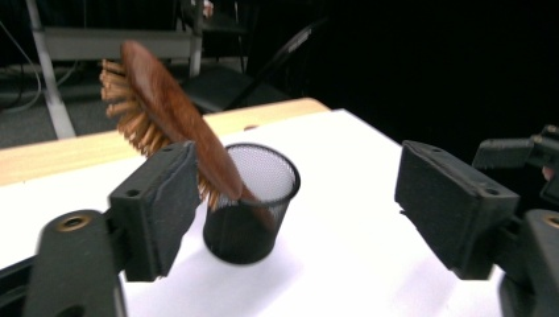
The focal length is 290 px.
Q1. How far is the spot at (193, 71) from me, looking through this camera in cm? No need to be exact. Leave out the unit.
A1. 176

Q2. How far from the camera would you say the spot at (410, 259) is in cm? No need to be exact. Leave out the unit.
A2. 37

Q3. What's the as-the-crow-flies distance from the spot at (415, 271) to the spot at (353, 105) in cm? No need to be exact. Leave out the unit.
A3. 109

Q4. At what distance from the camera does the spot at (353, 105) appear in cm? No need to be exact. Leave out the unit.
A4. 135

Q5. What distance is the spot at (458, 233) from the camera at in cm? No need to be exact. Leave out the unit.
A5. 8

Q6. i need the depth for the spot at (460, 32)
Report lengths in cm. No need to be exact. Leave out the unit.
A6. 96

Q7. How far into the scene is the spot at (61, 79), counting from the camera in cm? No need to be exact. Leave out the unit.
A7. 159

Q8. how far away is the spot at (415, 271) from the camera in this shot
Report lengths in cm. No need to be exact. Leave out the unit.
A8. 35

